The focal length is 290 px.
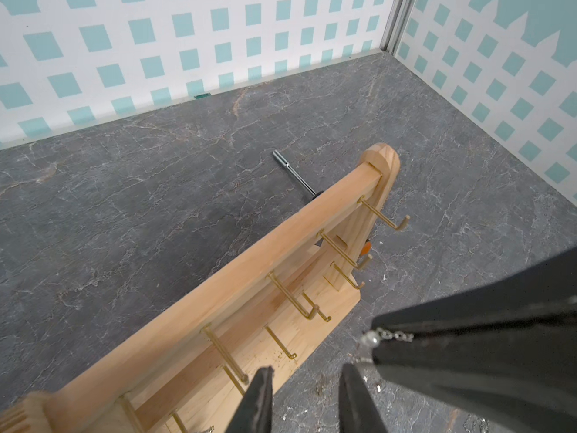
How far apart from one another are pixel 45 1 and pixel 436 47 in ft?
2.256

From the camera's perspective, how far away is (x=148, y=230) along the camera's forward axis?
0.364m

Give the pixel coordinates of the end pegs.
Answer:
(185,427)

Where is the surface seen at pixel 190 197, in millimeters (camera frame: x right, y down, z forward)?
(-128, -24, 397)

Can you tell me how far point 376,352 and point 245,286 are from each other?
3.14 inches

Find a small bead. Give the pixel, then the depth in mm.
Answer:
(369, 340), 87 mm

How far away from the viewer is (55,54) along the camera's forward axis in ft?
1.340

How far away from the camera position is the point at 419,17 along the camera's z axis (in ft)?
2.143

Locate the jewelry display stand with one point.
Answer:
(245, 267)

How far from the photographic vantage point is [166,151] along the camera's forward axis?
1.432ft

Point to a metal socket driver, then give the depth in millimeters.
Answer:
[294,173], 433 millimeters

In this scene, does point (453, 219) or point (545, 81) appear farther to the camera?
point (545, 81)

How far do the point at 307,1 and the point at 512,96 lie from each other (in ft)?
1.407

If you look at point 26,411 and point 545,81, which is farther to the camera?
point 545,81

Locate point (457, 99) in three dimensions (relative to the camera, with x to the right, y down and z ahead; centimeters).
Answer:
(38.2, -24.5, 63.9)

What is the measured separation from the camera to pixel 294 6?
1.791 ft

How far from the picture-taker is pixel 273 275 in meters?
0.161

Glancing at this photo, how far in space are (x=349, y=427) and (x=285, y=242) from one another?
99mm

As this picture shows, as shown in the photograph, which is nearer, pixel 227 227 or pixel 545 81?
pixel 227 227

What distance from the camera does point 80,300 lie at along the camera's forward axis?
12.26 inches

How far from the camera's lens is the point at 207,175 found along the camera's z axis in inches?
16.59
